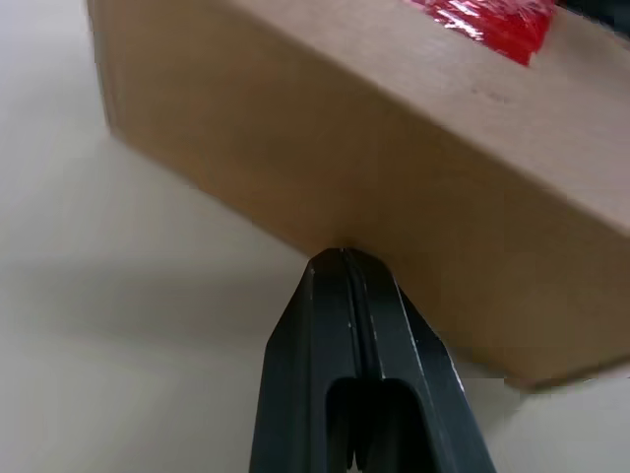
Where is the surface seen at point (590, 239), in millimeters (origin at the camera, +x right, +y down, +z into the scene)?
(46, 0, 64)

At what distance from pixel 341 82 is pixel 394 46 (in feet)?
0.055

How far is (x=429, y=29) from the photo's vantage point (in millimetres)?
83

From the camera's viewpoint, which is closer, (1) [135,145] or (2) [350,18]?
(2) [350,18]

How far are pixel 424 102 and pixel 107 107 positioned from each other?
9.3 centimetres

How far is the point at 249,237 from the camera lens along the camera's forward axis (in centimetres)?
11.5

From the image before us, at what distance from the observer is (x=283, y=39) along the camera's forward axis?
0.206ft

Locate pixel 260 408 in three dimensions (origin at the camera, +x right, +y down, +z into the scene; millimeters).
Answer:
(-8, 25, 57)

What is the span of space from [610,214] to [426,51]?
4.4 centimetres

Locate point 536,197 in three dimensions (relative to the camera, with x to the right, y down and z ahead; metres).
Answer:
(0.036, -0.007, 0.063)

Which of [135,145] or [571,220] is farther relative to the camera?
[135,145]

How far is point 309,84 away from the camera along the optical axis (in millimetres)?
66

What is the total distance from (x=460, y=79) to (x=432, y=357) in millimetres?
51

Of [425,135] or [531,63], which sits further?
[531,63]

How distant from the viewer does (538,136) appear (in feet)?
0.226

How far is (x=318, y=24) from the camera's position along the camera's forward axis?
67mm

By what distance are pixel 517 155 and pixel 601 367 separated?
0.057 meters

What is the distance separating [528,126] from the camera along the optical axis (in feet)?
0.229

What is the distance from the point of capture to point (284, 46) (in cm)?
6.4

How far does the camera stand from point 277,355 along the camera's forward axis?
2.49 inches
